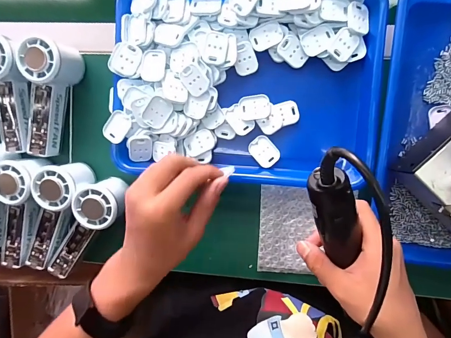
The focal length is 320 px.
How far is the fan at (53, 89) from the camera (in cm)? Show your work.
Edge pixels: (50, 39), (50, 157)
Real span: about 15.6 cm
Apparent span = 157 - 39 = 118 px
Distance from the camera = focal length * real span / apparent span = 320 * 15.6 / 118 = 42.3 cm
